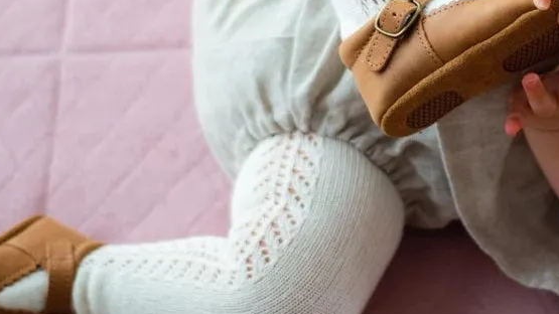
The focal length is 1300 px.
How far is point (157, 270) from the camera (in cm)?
74.6
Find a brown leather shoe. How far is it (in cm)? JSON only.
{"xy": [448, 50], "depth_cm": 62.0}
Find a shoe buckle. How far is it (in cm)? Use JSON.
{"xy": [406, 20], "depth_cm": 63.8}
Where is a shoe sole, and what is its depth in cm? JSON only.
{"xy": [479, 70], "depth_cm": 61.6}
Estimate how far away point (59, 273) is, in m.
0.76
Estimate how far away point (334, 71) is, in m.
0.72
